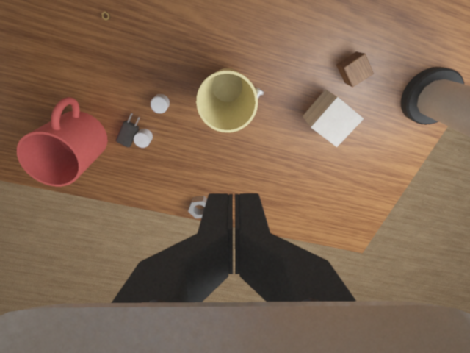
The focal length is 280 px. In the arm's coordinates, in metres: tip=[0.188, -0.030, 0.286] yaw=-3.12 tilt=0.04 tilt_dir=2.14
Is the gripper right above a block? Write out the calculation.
Block: at (332, 118)
Where the gripper would land: (229, 80)
Error right in the image: about 0.154 m
Error up in the image: about -0.046 m
Image right, in the arm's axes = (cos(yaw), sin(yaw)) = (cos(-3.12), sin(-3.12)) = (-1.000, -0.022)
Image up, in the arm's axes = (-sin(yaw), cos(yaw)) = (0.022, -1.000)
Move = error right * image right + error up * image up = 0.154 * (-1.000, -0.022) + (-0.046) * (0.022, -1.000) = (-0.155, 0.043) m
Goal = tip + move = (0.188, -0.030) + (-0.155, 0.043) = (0.033, 0.013) m
Length of the move = sqrt((-0.155)^2 + 0.043^2) = 0.161 m
Lined up (within 0.02 m)? 0.161 >= 0.02, so no
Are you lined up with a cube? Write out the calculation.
Cube: at (355, 68)
Where the gripper would land: (229, 80)
Error right in the image: about 0.183 m
Error up in the image: about 0.020 m
Image right, in the arm's axes = (cos(yaw), sin(yaw)) = (cos(-3.12), sin(-3.12)) = (-1.000, -0.022)
Image up, in the arm's axes = (-sin(yaw), cos(yaw)) = (0.022, -1.000)
Move = error right * image right + error up * image up = 0.183 * (-1.000, -0.022) + 0.020 * (0.022, -1.000) = (-0.183, -0.024) m
Goal = tip + move = (0.188, -0.030) + (-0.183, -0.024) = (0.005, -0.054) m
Length of the move = sqrt((-0.183)^2 + (-0.024)^2) = 0.185 m
Lined up (within 0.02 m)? 0.185 >= 0.02, so no
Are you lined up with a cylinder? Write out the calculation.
Cylinder: at (159, 104)
Where the gripper would land: (229, 80)
Error right in the image: about -0.109 m
Error up in the image: about -0.032 m
Image right, in the arm's axes = (cos(yaw), sin(yaw)) = (cos(-3.12), sin(-3.12)) = (-1.000, -0.022)
Image up, in the arm's axes = (-sin(yaw), cos(yaw)) = (0.022, -1.000)
Move = error right * image right + error up * image up = -0.109 * (-1.000, -0.022) + (-0.032) * (0.022, -1.000) = (0.108, 0.034) m
Goal = tip + move = (0.188, -0.030) + (0.108, 0.034) = (0.296, 0.004) m
Length of the move = sqrt(0.108^2 + 0.034^2) = 0.113 m
Lined up (within 0.02 m)? 0.113 >= 0.02, so no
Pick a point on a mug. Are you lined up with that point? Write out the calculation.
Mug: at (55, 154)
Where the gripper would land: (229, 80)
Error right in the image: about -0.289 m
Error up in the image: about -0.111 m
Image right, in the arm's axes = (cos(yaw), sin(yaw)) = (cos(-3.12), sin(-3.12)) = (-1.000, -0.022)
Image up, in the arm's axes = (-sin(yaw), cos(yaw)) = (0.022, -1.000)
Move = error right * image right + error up * image up = -0.289 * (-1.000, -0.022) + (-0.111) * (0.022, -1.000) = (0.287, 0.117) m
Goal = tip + move = (0.188, -0.030) + (0.287, 0.117) = (0.475, 0.087) m
Length of the move = sqrt(0.287^2 + 0.117^2) = 0.310 m
Lined up (within 0.02 m)? 0.310 >= 0.02, so no
